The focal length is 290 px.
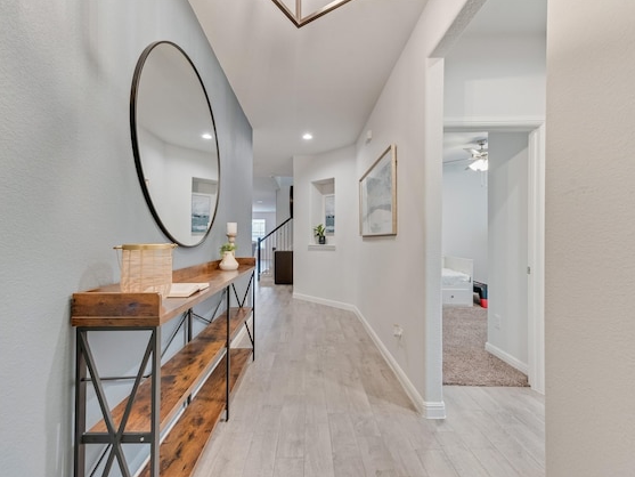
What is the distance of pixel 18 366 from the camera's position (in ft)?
2.25

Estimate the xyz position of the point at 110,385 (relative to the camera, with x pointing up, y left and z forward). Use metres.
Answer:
(-0.54, 0.77, 1.04)

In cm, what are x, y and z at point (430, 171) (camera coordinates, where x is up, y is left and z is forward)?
(42, -71, 186)

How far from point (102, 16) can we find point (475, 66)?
2.46 m

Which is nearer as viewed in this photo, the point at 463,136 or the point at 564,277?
the point at 564,277

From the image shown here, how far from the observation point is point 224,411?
1.76 metres

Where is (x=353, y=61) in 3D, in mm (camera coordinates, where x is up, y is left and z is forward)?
(1434, -290, 2345)

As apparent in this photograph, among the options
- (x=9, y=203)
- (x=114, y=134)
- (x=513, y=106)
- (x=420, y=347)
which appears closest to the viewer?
(x=9, y=203)

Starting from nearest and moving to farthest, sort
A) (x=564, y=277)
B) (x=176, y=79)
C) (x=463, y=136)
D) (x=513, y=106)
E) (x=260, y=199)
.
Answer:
(x=564, y=277), (x=176, y=79), (x=513, y=106), (x=463, y=136), (x=260, y=199)

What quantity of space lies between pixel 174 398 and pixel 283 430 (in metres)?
0.82

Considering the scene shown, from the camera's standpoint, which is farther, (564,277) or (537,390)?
(537,390)

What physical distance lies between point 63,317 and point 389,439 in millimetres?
1652

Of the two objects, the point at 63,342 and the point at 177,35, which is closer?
the point at 63,342

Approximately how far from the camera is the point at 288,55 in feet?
7.39

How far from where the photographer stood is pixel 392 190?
248 centimetres

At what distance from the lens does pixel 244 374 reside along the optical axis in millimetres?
2320

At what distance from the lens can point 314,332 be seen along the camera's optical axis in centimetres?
345

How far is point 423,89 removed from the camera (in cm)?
188

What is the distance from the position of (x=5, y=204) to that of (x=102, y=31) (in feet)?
2.42

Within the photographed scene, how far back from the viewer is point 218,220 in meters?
2.35

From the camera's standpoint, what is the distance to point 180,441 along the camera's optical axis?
1405mm

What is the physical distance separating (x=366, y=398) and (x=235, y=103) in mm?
2861

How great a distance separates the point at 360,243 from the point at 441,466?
280cm
